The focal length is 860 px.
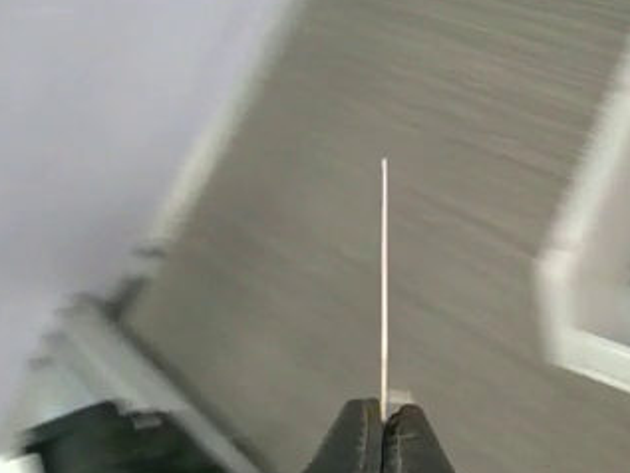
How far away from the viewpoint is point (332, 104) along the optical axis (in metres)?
0.71

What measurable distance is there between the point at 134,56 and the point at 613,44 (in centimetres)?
45.2

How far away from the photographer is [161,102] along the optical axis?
2.815 feet

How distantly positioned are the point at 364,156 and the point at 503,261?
16.5 cm

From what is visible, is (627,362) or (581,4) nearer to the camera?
(627,362)

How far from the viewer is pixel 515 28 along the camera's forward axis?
0.61 meters

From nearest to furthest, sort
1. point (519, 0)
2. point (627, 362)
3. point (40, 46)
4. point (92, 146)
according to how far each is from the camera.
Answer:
point (627, 362), point (519, 0), point (40, 46), point (92, 146)

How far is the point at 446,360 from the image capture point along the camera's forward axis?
54.9 cm

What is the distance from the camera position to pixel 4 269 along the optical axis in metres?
0.83

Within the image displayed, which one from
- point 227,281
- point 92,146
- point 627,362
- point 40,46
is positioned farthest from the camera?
point 92,146

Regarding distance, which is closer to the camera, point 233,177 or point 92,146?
point 233,177

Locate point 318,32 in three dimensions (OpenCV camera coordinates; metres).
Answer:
(0.006, -0.173, 0.757)

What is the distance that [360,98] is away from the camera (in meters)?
0.69

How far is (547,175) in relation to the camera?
21.55 inches

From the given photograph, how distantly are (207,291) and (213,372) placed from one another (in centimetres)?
7.6

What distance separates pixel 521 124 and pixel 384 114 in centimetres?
12.5

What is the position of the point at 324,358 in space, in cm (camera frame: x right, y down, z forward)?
(0.8, 8.9, 62.3)

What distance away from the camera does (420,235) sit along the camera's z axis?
0.60 meters

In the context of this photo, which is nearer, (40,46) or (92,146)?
(40,46)

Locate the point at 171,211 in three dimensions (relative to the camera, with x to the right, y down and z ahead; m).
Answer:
(-0.140, -0.023, 0.885)

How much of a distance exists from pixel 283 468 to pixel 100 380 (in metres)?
0.26

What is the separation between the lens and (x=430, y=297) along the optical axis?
1.895ft

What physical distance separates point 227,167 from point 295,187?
96 millimetres
